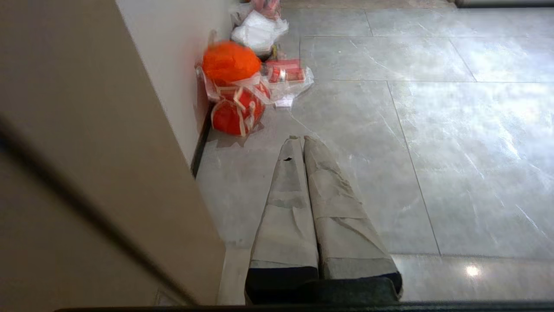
the orange bag at (231, 63) span across (inches): 7.4
